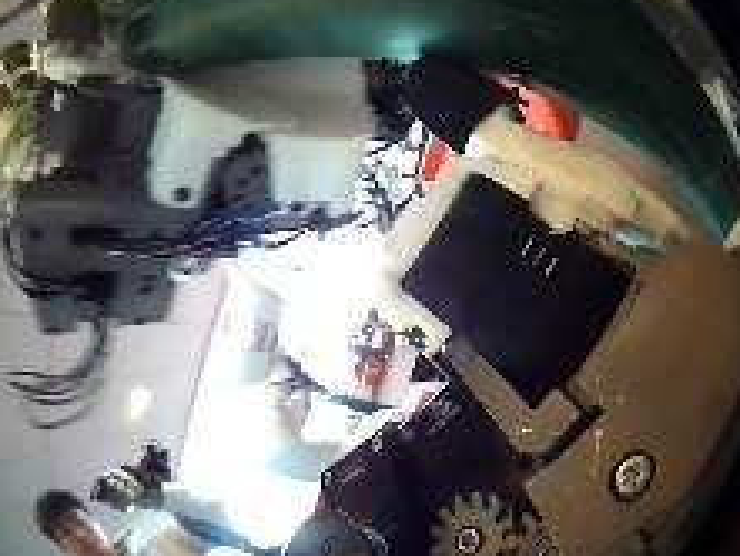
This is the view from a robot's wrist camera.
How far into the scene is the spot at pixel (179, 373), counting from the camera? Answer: around 2.26 m
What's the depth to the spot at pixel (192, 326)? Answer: around 2.44 m
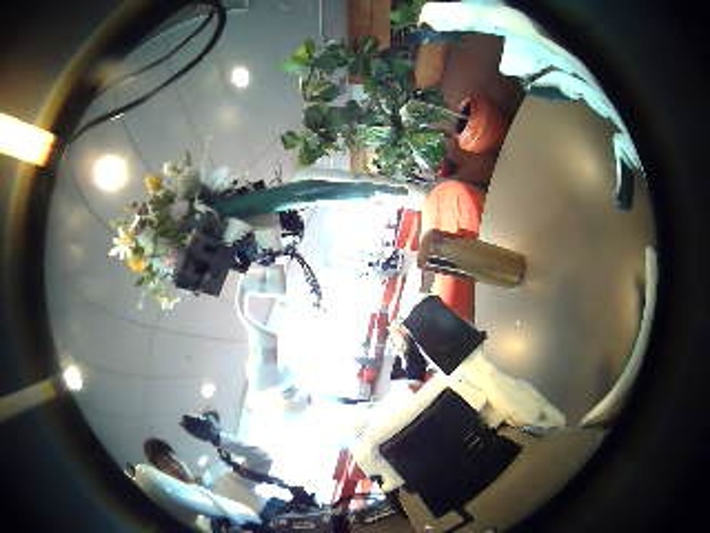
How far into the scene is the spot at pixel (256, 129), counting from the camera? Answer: around 1.84 m
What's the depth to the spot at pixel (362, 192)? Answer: around 0.18 m
